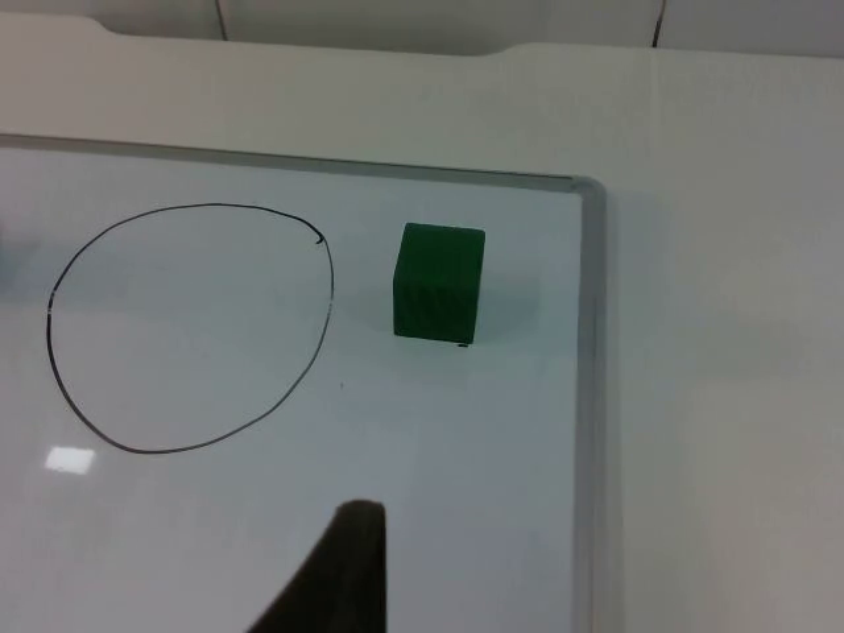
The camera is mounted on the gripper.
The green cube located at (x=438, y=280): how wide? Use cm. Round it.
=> Approximately 5 centimetres.
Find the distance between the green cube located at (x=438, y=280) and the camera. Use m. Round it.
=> It's 0.45 metres away.
